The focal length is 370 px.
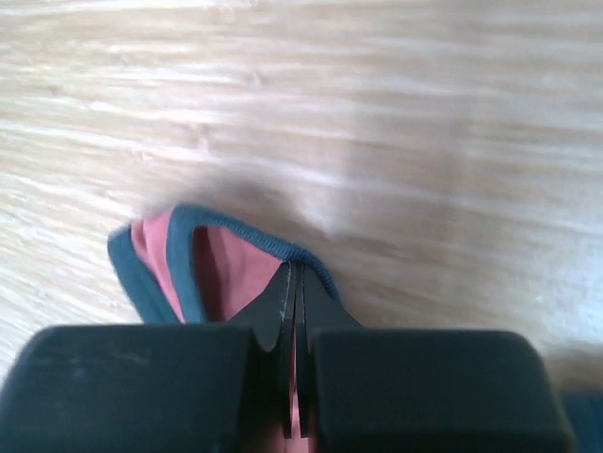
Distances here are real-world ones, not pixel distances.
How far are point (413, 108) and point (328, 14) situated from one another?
0.143 ft

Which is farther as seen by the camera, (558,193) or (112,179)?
(112,179)

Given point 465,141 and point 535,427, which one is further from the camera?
point 465,141

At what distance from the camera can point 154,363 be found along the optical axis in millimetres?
33

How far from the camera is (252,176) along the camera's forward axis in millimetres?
154

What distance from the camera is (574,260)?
109mm

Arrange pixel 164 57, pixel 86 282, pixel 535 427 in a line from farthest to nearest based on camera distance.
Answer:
pixel 86 282 → pixel 164 57 → pixel 535 427

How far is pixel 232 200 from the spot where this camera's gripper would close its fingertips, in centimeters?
4.2

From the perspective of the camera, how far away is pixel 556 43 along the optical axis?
10.0 centimetres

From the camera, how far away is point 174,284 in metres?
0.167

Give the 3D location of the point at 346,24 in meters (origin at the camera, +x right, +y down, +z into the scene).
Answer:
(0.015, -0.068, 0.123)

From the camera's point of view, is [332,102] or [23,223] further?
[23,223]

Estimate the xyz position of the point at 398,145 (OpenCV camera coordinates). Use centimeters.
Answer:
(3.2, -2.7, 12.5)

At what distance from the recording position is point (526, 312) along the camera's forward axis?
0.390 ft

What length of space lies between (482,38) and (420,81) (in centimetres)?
2.0

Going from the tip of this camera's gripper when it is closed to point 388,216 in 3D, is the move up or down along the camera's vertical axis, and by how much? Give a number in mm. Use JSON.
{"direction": "up", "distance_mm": 21}

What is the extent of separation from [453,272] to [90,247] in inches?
7.84

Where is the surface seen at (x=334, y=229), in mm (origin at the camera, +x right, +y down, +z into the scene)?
(12, 1, 143)

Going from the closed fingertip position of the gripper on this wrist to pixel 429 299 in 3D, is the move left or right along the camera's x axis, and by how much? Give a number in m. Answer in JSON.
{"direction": "right", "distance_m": 0.048}

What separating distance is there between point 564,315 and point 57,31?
0.835 feet

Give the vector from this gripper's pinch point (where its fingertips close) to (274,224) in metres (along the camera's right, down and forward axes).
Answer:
(-0.009, -0.019, 0.005)

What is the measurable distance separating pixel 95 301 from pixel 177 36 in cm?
16.5

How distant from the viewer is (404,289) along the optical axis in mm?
136

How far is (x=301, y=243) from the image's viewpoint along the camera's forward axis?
15.1 centimetres

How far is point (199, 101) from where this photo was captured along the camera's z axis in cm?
15.7

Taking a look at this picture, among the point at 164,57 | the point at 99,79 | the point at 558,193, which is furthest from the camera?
the point at 99,79

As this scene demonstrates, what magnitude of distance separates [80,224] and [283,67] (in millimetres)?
158
